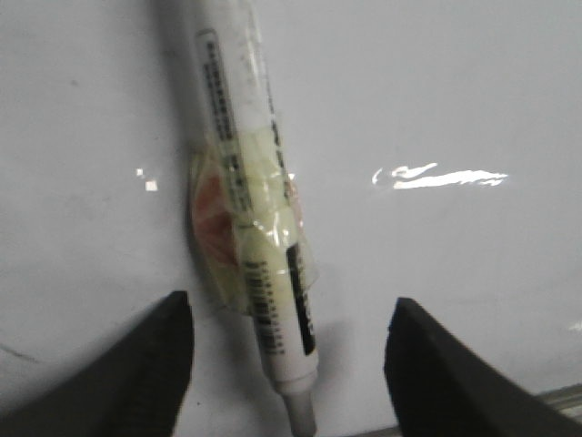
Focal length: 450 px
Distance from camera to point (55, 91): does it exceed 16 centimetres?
no
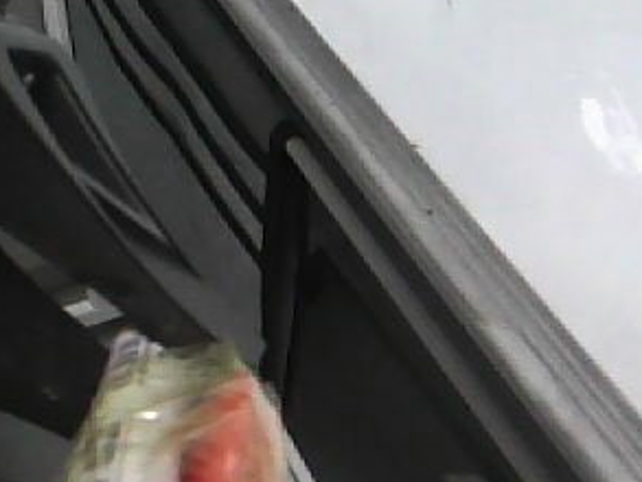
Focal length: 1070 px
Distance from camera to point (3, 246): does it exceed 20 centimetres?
no
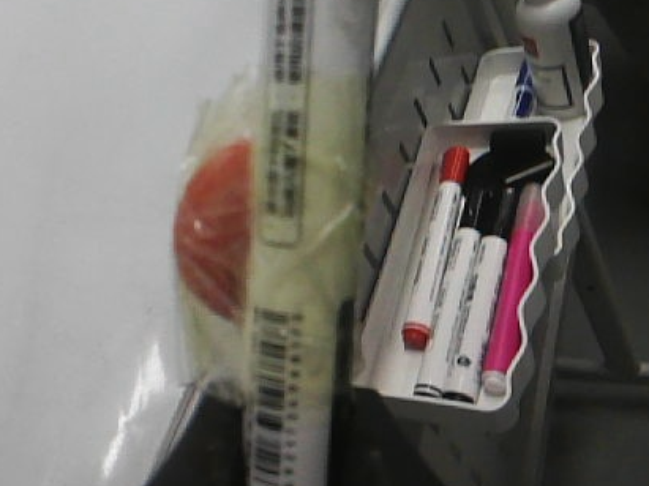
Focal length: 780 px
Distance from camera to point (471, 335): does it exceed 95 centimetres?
no
